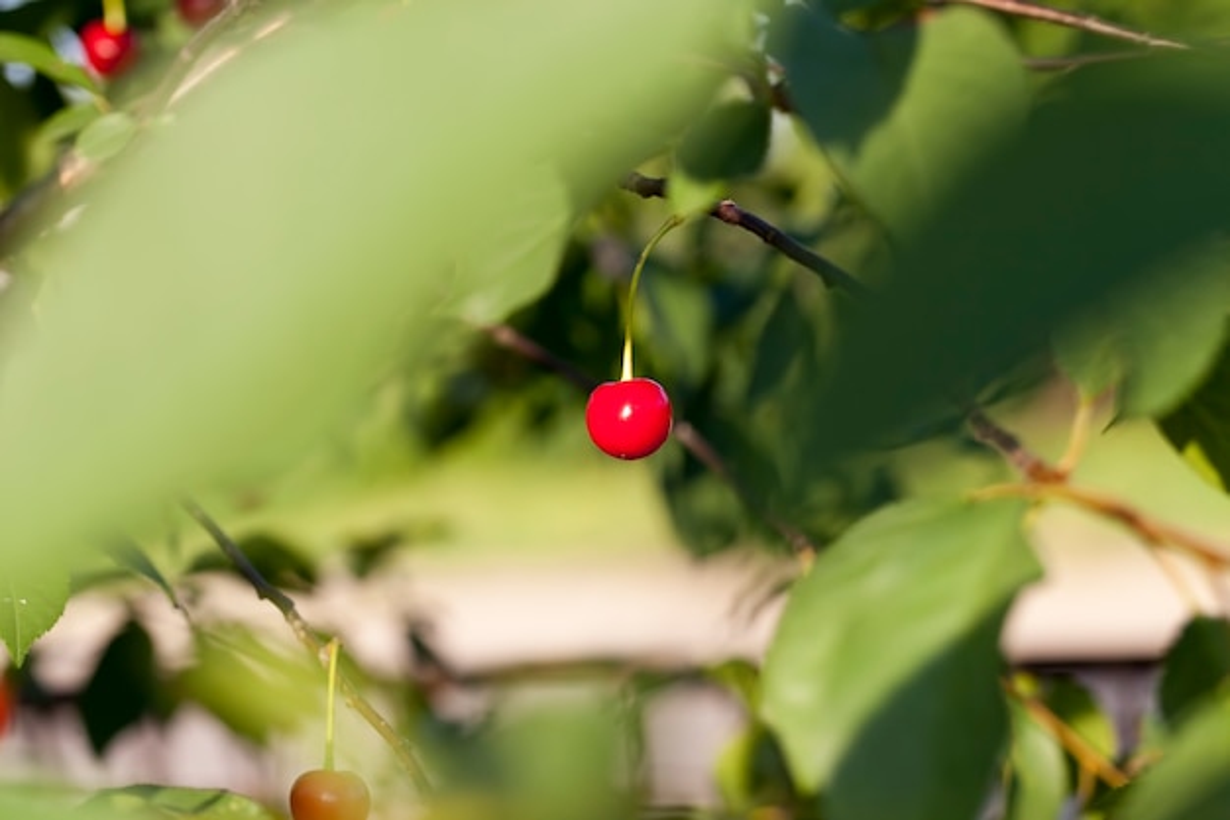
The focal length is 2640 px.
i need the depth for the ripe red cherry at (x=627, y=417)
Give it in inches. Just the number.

22.1

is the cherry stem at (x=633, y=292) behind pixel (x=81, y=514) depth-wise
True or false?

True.

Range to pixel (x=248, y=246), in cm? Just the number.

24.1

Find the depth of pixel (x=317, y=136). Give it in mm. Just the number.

243

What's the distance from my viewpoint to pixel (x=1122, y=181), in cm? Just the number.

24.3

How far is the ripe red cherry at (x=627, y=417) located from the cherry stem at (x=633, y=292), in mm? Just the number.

54

